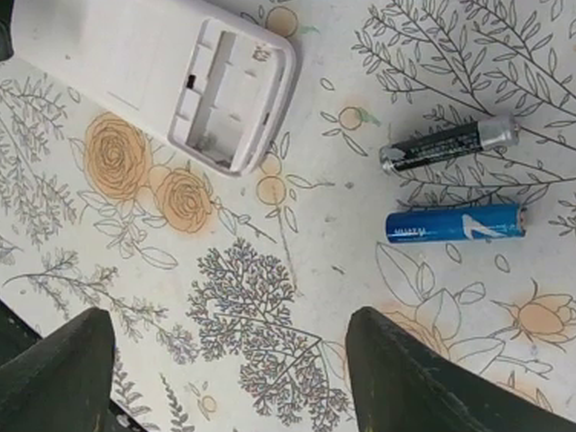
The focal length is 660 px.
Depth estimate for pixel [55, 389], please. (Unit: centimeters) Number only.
9.8

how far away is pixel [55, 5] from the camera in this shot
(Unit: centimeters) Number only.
26.6

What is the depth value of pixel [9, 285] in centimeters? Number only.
34.1

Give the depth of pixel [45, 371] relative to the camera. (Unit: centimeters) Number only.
9.9

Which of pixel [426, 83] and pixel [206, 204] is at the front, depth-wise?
pixel [426, 83]

